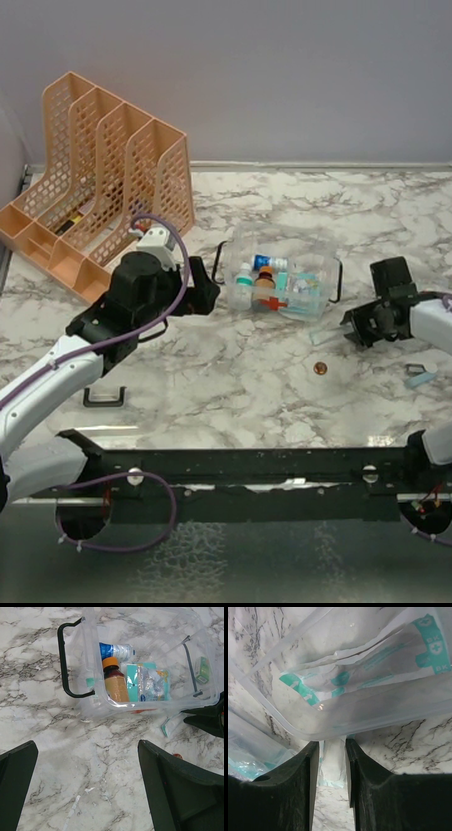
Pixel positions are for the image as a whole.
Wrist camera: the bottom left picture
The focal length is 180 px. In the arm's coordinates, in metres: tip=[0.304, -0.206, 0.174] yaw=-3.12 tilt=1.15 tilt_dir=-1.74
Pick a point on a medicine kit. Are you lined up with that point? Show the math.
Medicine kit: pixel (155, 634)
Where the gripper would land, going straight down: (53, 755)
Gap right in the picture: about 0.229 m
Gap up in the picture: about 0.287 m
Picture right, in the arm's axes = (cos(yaw), sin(yaw)) = (cos(-3.12), sin(-3.12)) = (-1.000, -0.022)
Picture up, in the arm's axes = (-sin(yaw), cos(yaw)) = (0.022, -1.000)
Move = gap right * picture right + gap up * picture up = 0.229 * (-1.000, -0.022) + 0.287 * (0.022, -1.000) = (-0.223, -0.292) m
New position = tip + move = (0.304, -0.206) + (-0.223, -0.292) = (0.081, -0.498) m
Distance to move = sqrt((-0.223)^2 + (-0.292)^2) = 0.367 m
Lined up (within 0.02 m)? 0.367 >= 0.02, so no
